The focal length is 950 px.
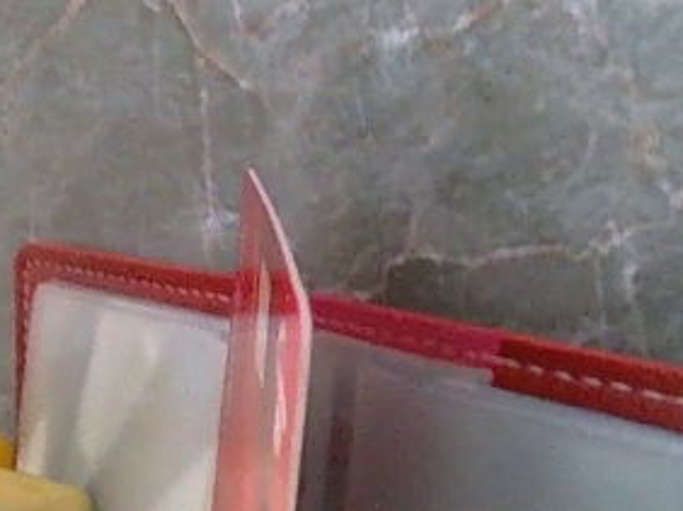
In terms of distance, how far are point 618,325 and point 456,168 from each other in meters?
0.03

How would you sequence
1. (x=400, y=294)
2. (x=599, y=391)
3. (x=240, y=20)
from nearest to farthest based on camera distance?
1. (x=599, y=391)
2. (x=400, y=294)
3. (x=240, y=20)

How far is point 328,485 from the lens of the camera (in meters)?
0.12

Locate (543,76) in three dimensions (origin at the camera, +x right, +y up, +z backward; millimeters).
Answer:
(21, 18, -102)

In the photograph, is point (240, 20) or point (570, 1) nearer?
point (570, 1)

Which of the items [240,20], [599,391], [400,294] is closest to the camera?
[599,391]

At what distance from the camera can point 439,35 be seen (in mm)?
111

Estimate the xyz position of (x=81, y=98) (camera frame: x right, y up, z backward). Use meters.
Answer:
(-0.044, 0.026, -0.161)

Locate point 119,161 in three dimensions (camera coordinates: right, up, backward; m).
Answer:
(-0.036, 0.015, -0.153)

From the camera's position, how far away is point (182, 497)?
4.99 inches

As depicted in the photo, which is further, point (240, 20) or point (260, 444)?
point (240, 20)

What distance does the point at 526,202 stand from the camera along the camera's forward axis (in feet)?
0.34

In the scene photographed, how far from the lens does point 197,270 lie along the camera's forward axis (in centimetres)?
13.7

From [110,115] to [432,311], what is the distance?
72 millimetres

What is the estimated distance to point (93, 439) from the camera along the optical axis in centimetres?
14.4

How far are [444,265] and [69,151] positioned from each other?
3.24 inches

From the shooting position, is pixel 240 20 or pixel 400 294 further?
pixel 240 20

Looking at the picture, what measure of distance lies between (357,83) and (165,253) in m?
0.04

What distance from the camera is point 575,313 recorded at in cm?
9.8

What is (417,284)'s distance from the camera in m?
0.11

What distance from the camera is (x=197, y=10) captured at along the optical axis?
14.1 centimetres
